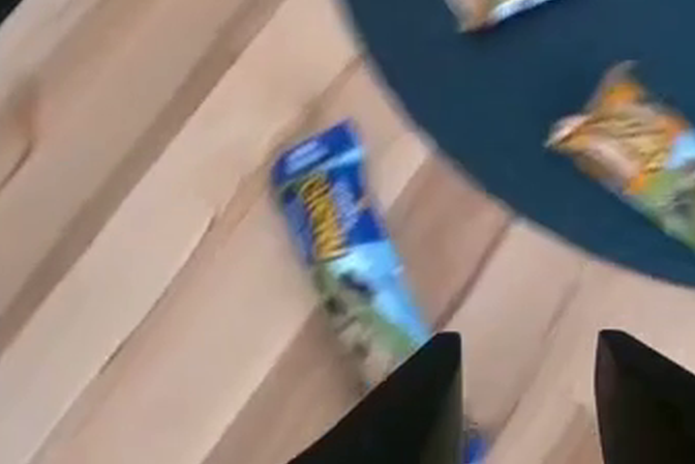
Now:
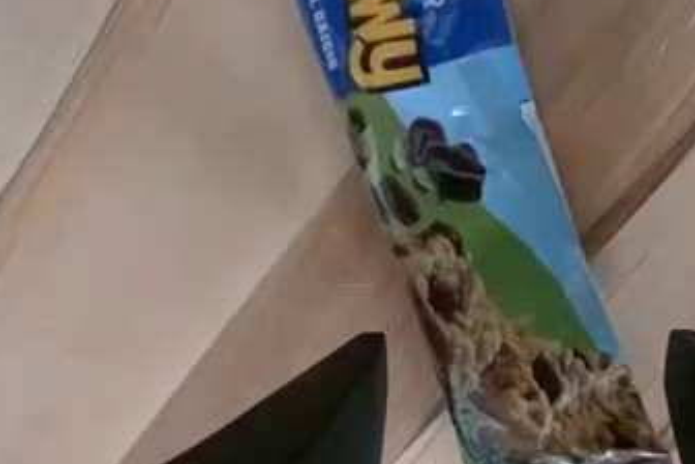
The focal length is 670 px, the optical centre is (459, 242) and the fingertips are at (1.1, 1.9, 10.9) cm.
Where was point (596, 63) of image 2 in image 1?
[424, 252]
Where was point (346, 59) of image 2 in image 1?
[311, 250]
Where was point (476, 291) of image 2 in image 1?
[374, 344]
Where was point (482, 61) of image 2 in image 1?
[372, 247]
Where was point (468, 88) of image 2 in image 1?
[366, 257]
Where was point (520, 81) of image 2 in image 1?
[388, 257]
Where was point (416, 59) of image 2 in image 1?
[343, 245]
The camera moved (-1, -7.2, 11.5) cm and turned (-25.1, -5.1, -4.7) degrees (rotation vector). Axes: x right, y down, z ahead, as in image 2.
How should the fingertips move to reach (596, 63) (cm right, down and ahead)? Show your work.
Match in image 1: (424, 252)
Lens distortion: small
Corrected for the turn = (424, 252) rotated by (25.1, 5.1, 4.7) degrees = (496, -60)
Disparity in y = -60 - 63 = -123 px
Pixels from centre = -60 - 242 = -302 px
Depth = (focal length * move down - pixels from centre * move ahead) / disparity = (670 * (-7.2) - (-302) * 11.5) / (-123) = (-4824 - (-3473)) / (-123) = -1351 / (-123) = 11.0 cm
Right of the camera = (x - centre x) * depth / focal length = (596 - 459) * 11.0 / 670 = 2.2 cm
Down from the camera = (y - centre y) * depth / focal length = (63 - 242) * 11.0 / 670 = -2.9 cm
From the fingertips = (right, down, depth) - fingertips = (2.2, -2.9, 11.0) - (1.1, 1.9, 10.9) = (1.1, -4.8, 0.1) cm
Is that point where the fingertips would close? no
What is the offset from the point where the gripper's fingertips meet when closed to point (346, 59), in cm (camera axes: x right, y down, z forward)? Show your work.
Match in image 1: (311, 250)
Lens distortion: small
Corrected for the turn = (311, 250) rotated by (25.1, 5.1, 4.7) degrees = (374, -71)
Disparity in y = -71 - 59 = -130 px
Pixels from centre = -71 - 242 = -313 px
Depth = (focal length * move down - pixels from centre * move ahead) / disparity = (670 * (-7.2) - (-313) * 11.5) / (-130) = (-4824 - (-3599.5)) / (-130) = -1224.5 / (-130) = 9.4 cm
Right of the camera = (x - centre x) * depth / focal length = (346 - 459) * 9.4 / 670 = -1.6 cm
Down from the camera = (y - centre y) * depth / focal length = (59 - 242) * 9.4 / 670 = -2.6 cm
From the fingertips = (right, down, depth) - fingertips = (-1.6, -2.6, 9.4) - (1.1, 1.9, 10.9) = (-2.7, -4.5, -1.5) cm
Is that point where the fingertips would close? no
